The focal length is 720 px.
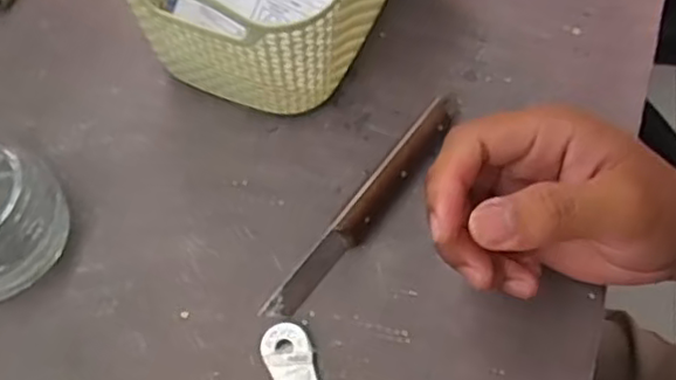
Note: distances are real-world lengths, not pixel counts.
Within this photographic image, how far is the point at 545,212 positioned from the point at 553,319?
0.300 ft

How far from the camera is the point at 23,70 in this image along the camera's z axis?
402 mm

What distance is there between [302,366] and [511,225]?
117 millimetres

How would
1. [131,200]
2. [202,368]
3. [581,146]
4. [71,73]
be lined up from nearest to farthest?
1. [581,146]
2. [202,368]
3. [131,200]
4. [71,73]

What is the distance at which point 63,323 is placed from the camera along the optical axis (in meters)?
0.33

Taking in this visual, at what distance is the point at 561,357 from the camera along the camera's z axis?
32.1 cm

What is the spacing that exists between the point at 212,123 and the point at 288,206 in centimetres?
6.4

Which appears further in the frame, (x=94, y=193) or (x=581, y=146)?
(x=94, y=193)

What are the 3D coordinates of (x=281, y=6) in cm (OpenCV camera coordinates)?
(-3.0, -9.8, 39.2)

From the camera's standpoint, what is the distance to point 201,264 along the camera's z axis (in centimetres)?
34.5

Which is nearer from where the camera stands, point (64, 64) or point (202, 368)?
point (202, 368)

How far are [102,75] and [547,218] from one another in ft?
0.86

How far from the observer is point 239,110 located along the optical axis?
0.38m

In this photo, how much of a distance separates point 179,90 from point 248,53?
78mm

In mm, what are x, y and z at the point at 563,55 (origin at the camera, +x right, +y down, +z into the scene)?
(127, -75, 403)

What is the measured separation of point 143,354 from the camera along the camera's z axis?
0.32 m

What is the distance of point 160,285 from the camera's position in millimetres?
340

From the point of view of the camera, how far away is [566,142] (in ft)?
0.93

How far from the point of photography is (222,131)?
1.251 feet

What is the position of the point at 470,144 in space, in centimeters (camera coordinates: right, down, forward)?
(5.1, -1.7, 27.5)

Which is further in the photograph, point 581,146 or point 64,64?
point 64,64

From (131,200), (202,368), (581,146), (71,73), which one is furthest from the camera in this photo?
(71,73)

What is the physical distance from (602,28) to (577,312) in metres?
0.18
